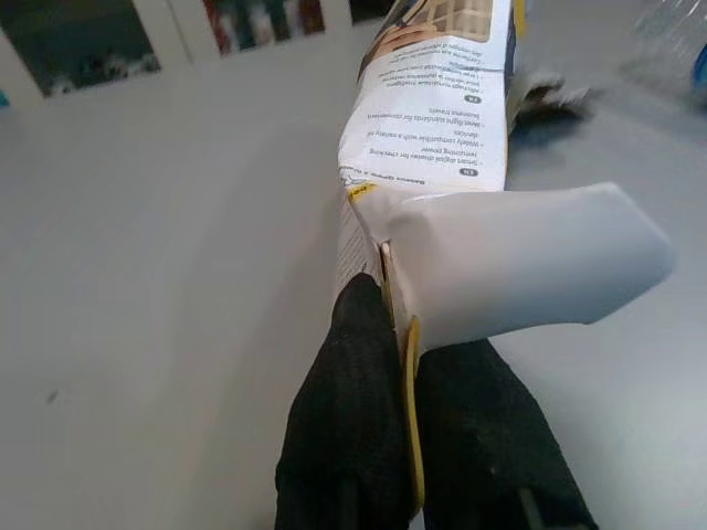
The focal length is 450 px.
distance from camera to the point at x=410, y=142? Reply in plain English.
Looking through the camera, the point at x=410, y=142 is about 12 cm away.

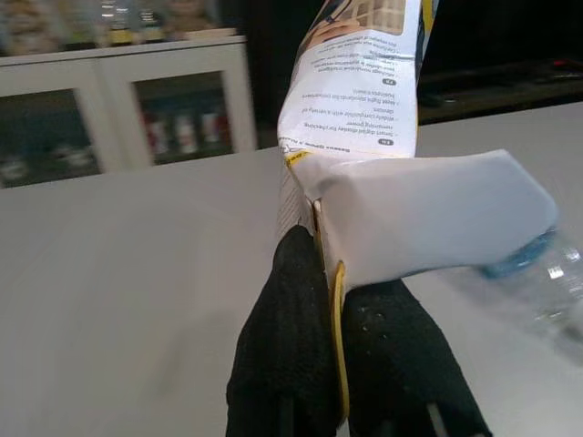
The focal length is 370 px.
distance from camera to the point at x=403, y=110? Reply in plain English.
Looking through the camera, the point at x=403, y=110 is about 11 cm away.

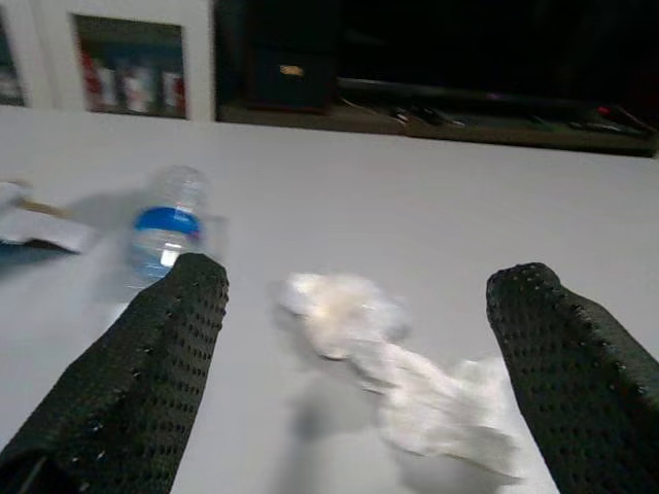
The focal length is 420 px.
distance from camera to the point at x=312, y=394? Reply in plain English.
Looking through the camera, the point at x=312, y=394 is about 26 cm away.

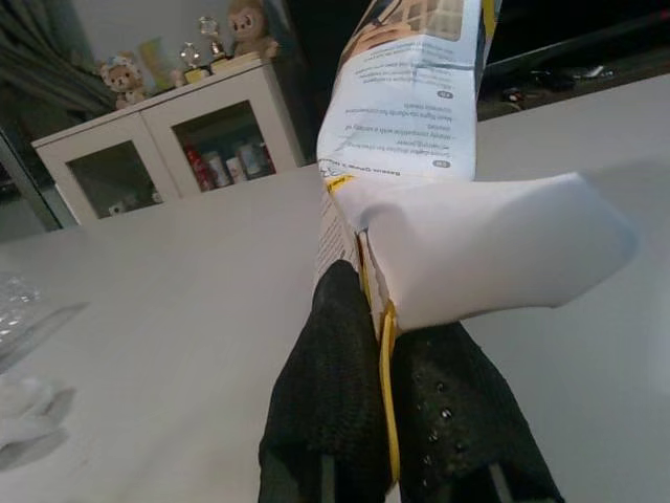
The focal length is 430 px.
distance from camera to the point at x=99, y=480? Reply in plain English.
Looking through the camera, the point at x=99, y=480 is about 20 cm away.

